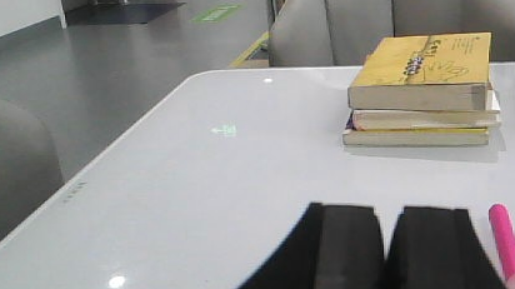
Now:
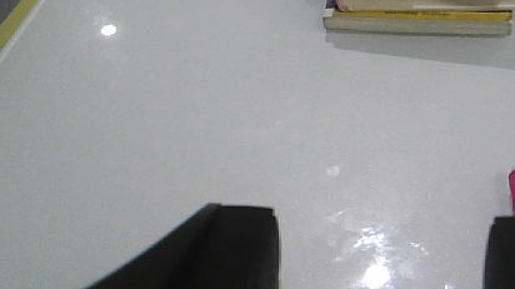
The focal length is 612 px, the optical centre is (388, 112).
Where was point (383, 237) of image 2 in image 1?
hidden
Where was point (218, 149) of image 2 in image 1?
[258, 210]
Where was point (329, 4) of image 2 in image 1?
[347, 127]
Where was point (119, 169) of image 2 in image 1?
[180, 223]
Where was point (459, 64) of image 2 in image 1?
[448, 161]
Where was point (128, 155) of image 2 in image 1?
[187, 215]
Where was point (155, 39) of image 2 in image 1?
[210, 155]
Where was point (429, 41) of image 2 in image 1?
[425, 150]
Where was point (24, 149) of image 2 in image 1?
[104, 215]
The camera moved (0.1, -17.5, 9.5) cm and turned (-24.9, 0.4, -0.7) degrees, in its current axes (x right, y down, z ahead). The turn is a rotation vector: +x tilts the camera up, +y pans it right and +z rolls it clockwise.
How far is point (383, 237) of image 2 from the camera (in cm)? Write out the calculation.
Match in image 1: hidden, so can't triangulate
Depth ~ 37.3 cm
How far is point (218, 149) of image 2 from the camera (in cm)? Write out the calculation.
Match in image 1: (258, 210)
Lens distortion: small
With the camera's turn undone = (258, 210) rotated by (24.9, -0.4, 0.7) degrees = (250, -63)
Shift in y = -63 - 149 = -212 px
Pixels from centre = -63 - 112 = -175 px
Depth = (focal length * move down - pixels from centre * move ahead) / shift = (612 * (-17.5) - (-175) * 9.5) / (-212) = (-10710 - (-1662.5)) / (-212) = -9047.5 / (-212) = 42.7 cm
